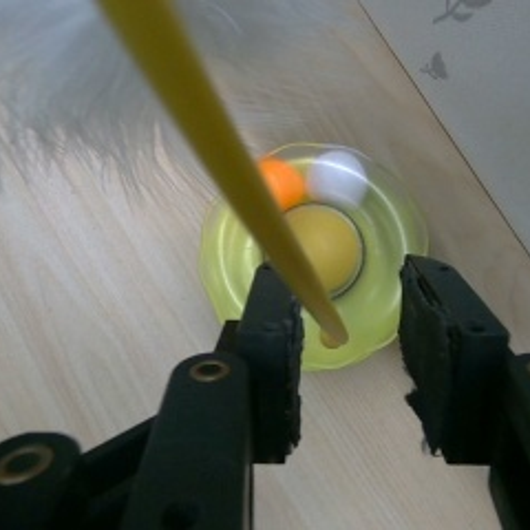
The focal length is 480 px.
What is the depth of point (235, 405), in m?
0.065
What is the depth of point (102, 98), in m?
0.235
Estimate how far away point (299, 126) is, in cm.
23.7
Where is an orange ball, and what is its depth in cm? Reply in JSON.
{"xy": [283, 179], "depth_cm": 18.1}
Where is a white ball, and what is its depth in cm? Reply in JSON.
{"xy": [336, 182], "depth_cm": 18.1}
